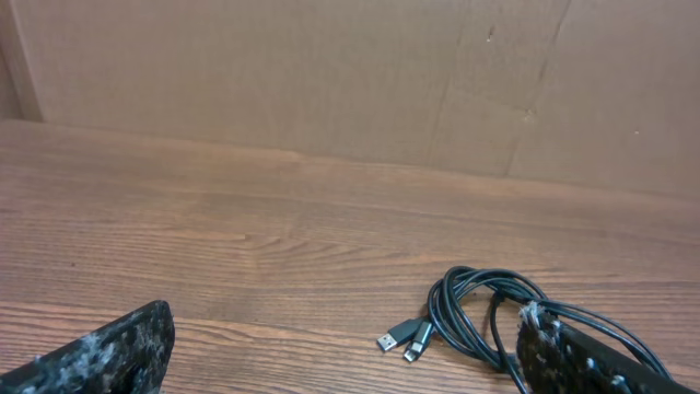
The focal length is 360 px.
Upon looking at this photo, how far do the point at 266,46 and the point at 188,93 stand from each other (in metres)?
0.15

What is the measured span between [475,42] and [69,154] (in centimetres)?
62.6

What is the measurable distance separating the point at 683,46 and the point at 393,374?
2.157 ft

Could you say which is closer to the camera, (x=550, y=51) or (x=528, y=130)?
(x=550, y=51)

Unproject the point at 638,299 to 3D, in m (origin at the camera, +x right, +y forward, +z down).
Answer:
(0.314, 0.384, 0.111)

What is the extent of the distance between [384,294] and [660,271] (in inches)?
14.12

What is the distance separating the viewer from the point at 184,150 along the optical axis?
572 mm

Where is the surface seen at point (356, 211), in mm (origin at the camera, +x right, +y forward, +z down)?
(7, 472, 18)

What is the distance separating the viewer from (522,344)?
0.09 m

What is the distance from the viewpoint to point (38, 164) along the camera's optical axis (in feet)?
1.57

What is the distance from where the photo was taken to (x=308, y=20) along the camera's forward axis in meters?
0.53

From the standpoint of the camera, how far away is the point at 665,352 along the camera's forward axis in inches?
12.69

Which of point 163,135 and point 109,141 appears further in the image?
point 163,135

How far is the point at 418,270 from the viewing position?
0.38 metres

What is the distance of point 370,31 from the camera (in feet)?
1.75

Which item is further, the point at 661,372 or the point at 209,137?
the point at 209,137

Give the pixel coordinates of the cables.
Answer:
[481, 312]

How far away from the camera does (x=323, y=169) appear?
1.875 ft
